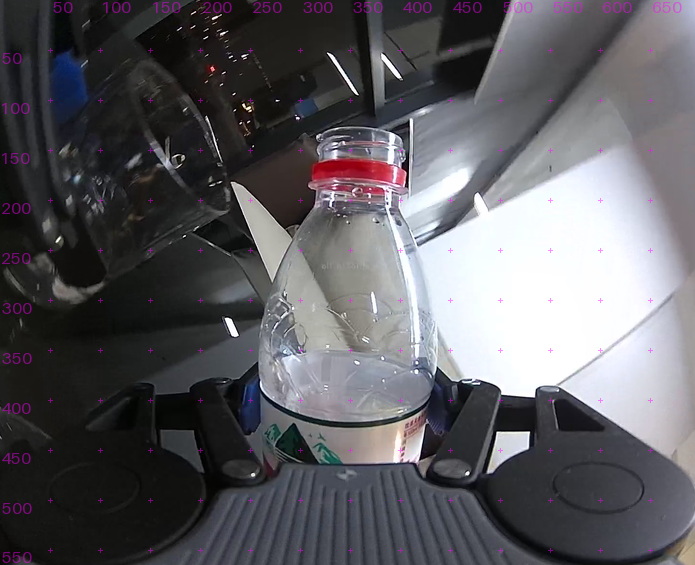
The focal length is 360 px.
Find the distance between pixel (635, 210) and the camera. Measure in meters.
1.43m
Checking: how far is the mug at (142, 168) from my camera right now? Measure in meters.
0.11m
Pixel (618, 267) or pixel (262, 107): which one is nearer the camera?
pixel (618, 267)
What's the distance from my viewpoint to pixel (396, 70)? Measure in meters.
1.85m
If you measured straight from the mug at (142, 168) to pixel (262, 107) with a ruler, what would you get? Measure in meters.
1.85m
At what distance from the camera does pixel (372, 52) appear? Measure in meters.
1.51m
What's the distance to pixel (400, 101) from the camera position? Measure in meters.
2.07m
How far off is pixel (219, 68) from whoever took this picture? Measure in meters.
1.28m
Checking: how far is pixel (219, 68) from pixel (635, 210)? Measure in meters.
2.16m
